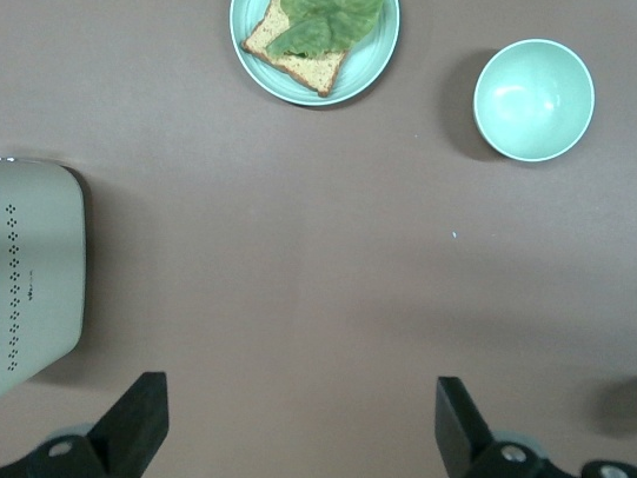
In the hand cam, gripper up or down to aim squarely at the toaster at (17, 208)?
up
I'd like the distance from the camera to the toaster at (17, 208).
about 18 in
Left or right: which way must the jaws travel to line up with the toaster at (17, 208)?
left
